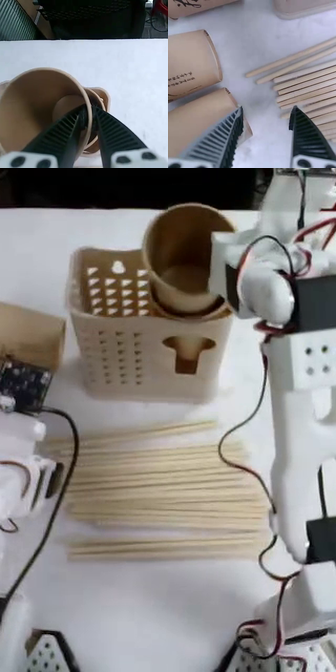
point x=64, y=136 distance to camera: 9 cm.
camera depth of point x=24, y=160: 7 cm.
point x=102, y=115 camera range: 12 cm.
point x=24, y=160 to point x=120, y=154 straight line: 4 cm.
